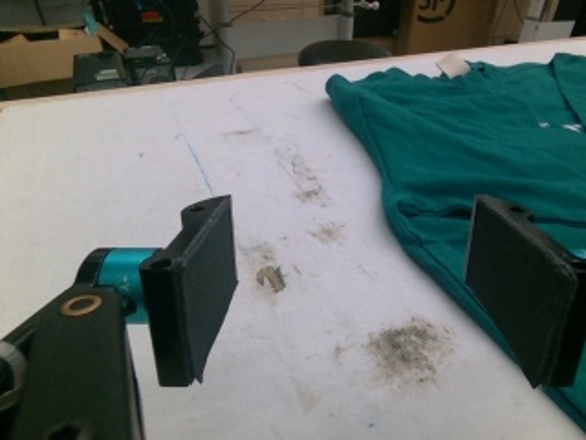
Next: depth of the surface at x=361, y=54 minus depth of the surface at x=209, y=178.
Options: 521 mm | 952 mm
952 mm

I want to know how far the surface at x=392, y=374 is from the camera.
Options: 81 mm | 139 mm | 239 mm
139 mm

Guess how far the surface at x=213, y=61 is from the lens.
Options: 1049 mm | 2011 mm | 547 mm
2011 mm

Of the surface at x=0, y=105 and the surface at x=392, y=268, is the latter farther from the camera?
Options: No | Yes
No

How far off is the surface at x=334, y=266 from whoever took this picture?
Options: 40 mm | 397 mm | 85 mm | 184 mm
184 mm

